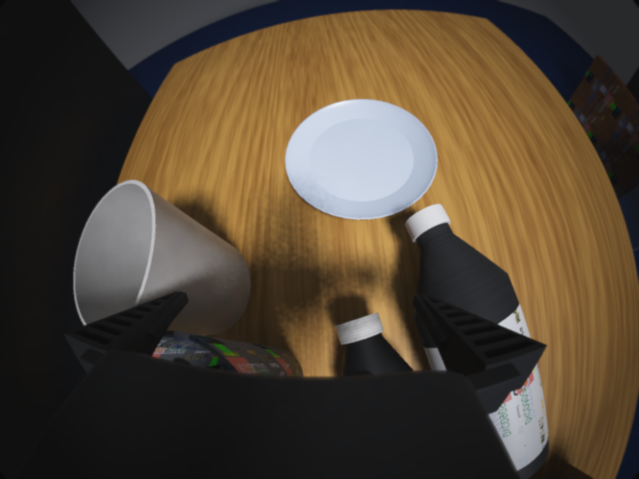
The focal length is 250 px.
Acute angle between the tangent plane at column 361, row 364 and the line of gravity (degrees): 62
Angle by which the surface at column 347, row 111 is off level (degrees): 25
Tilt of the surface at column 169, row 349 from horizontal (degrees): 83
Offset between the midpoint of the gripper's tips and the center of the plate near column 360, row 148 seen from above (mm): 144
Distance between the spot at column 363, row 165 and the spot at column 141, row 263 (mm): 220
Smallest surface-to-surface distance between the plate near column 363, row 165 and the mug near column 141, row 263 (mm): 74
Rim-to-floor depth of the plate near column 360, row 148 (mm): 10
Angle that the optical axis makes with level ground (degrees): 69
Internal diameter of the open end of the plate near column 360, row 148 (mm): 141
